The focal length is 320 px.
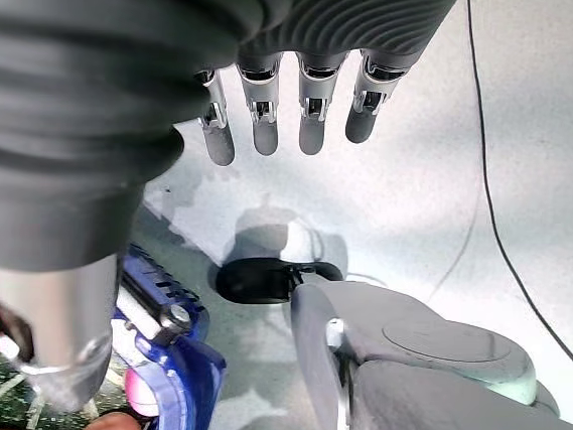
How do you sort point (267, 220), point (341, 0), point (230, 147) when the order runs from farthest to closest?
point (267, 220) > point (230, 147) > point (341, 0)

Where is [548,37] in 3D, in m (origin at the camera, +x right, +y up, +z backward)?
(0.492, 0.333, -0.608)

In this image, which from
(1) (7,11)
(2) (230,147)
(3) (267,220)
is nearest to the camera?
(1) (7,11)

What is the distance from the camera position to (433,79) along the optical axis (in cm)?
58.8

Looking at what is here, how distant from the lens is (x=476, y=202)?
0.581m

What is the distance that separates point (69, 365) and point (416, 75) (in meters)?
0.657

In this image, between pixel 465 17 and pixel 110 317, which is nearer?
pixel 110 317

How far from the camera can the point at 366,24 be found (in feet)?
0.248

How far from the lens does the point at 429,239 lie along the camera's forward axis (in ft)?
1.881

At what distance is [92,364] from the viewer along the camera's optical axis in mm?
71

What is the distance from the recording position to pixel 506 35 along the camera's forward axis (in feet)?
1.980

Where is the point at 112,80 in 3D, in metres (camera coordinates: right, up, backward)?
(-0.023, 0.018, -0.042)

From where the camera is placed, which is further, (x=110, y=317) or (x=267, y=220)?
(x=267, y=220)

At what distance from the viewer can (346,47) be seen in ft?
0.283

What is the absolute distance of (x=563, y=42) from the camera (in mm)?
609

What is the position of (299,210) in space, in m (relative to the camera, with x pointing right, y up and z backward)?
(0.022, 0.008, -0.565)

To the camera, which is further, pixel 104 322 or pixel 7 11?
pixel 104 322

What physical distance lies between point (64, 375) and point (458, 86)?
27.14 inches

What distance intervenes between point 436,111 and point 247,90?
53.7 cm

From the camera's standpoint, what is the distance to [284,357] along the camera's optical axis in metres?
0.538

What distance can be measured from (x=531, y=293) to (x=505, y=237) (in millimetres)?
114

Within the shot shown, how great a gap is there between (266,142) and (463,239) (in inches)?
20.38

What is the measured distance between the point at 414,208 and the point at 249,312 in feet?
1.129
